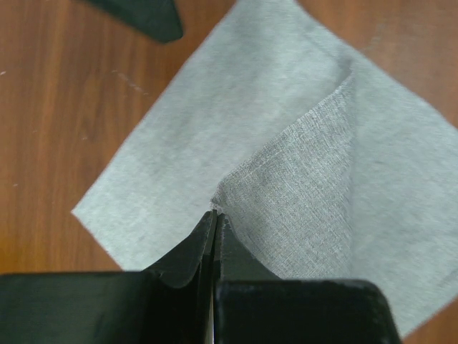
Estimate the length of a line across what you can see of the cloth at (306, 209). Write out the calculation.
True size ≈ 25.5 cm
Edge pixels: (160, 98), (437, 310)
Size in pixels = √((437 − 160)² + (310 − 98)²) = 349 px
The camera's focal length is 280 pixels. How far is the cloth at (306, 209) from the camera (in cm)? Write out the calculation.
Distance from the camera = focal length × true size / size in pixels = 280 × 25.5 / 349 = 20.5 cm
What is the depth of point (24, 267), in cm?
27.7
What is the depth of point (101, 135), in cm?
24.8
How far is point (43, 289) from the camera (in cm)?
3.2
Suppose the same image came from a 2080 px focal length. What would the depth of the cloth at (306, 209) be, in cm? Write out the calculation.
Distance from the camera = focal length × true size / size in pixels = 2080 × 25.5 / 349 = 152.0 cm
